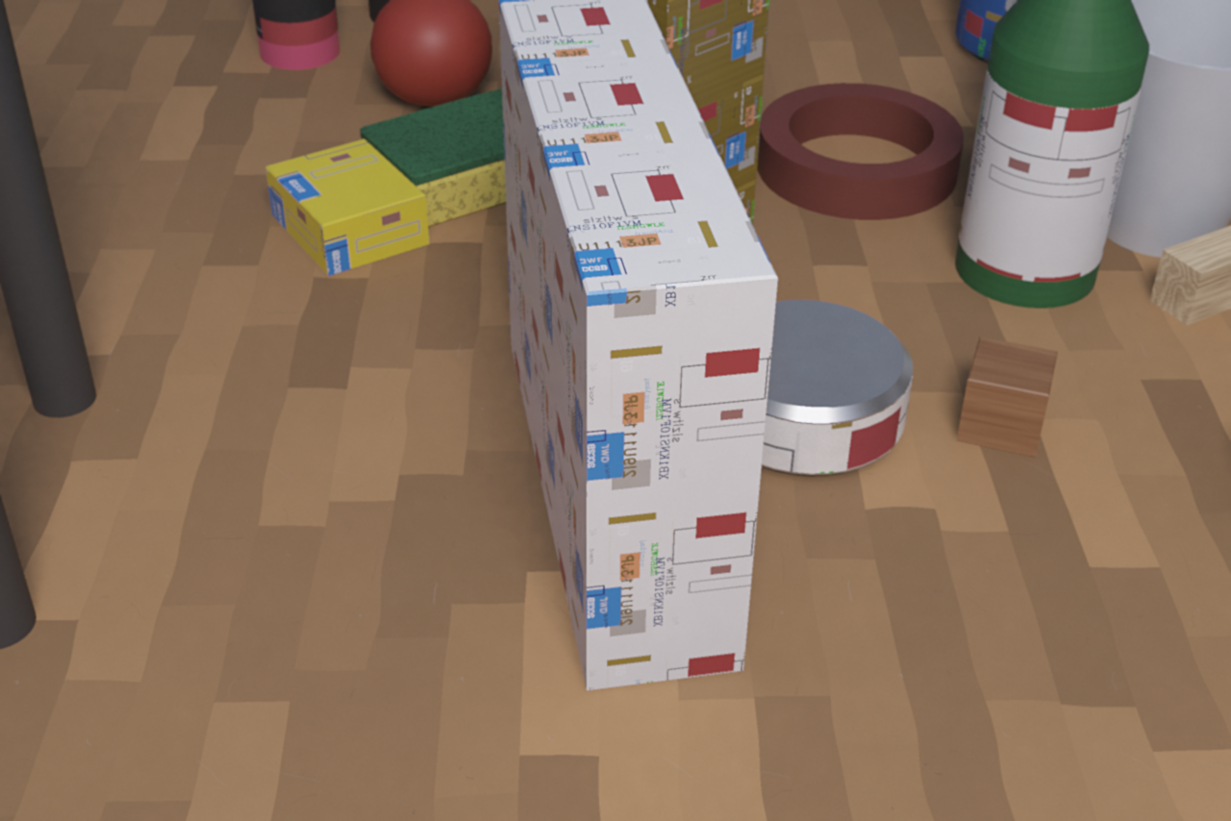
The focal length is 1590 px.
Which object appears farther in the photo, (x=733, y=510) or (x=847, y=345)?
(x=847, y=345)

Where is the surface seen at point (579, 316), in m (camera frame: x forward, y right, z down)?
(0.475, -0.011, -0.028)

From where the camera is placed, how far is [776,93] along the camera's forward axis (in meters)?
0.92

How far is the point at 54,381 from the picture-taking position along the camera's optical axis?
0.66 meters

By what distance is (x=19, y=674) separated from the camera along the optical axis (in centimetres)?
55.9

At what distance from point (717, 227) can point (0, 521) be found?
266mm

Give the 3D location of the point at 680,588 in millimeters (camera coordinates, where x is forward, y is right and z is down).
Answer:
(533, 22, 60)

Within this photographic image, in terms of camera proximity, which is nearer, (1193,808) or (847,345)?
(1193,808)

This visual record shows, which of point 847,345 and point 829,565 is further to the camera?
point 847,345

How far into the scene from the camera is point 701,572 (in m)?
0.53

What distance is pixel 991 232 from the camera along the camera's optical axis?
2.417 ft

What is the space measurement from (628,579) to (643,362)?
0.289 ft

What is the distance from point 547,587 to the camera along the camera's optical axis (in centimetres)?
59.6

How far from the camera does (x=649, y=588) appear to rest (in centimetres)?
53.0

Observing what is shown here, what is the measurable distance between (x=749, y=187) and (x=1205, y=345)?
222 millimetres

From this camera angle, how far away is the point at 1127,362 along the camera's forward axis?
0.71m

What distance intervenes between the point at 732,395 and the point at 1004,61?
288mm
